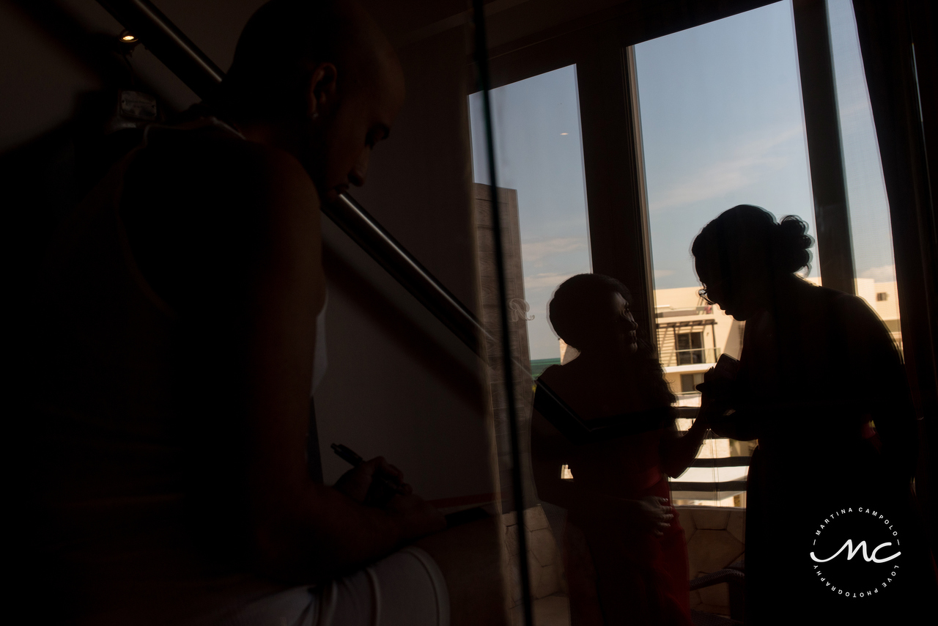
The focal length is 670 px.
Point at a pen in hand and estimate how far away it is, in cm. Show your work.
Pixel: (378, 479)
Endpoints: (334, 443), (393, 496)
Size in pixels = sqrt((393 - 334)^2 + (496 - 443)^2) = 79 px
Physical size ≈ 11.0 cm
Depth = focal length * physical size / size in pixels = 670 * 11.0 / 79 = 93.3 cm
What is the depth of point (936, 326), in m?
0.715
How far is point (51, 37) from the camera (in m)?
1.065
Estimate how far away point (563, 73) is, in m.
0.852
